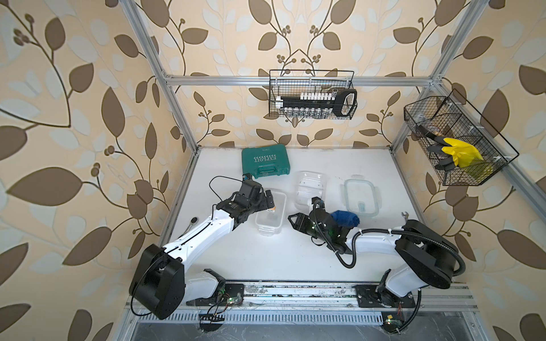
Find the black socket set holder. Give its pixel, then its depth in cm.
(343, 102), 85.3 cm
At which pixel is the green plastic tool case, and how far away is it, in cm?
(256, 162), 110.4 cm
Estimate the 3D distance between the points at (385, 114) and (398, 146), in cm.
24.2
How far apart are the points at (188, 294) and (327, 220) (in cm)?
42.8
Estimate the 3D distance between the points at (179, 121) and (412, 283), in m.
1.180
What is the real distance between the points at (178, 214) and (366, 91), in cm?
105.3
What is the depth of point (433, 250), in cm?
46.9
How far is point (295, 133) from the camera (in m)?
1.194
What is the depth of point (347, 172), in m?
1.120
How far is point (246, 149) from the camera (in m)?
1.170
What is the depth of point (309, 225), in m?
0.767
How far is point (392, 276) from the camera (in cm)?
61.8
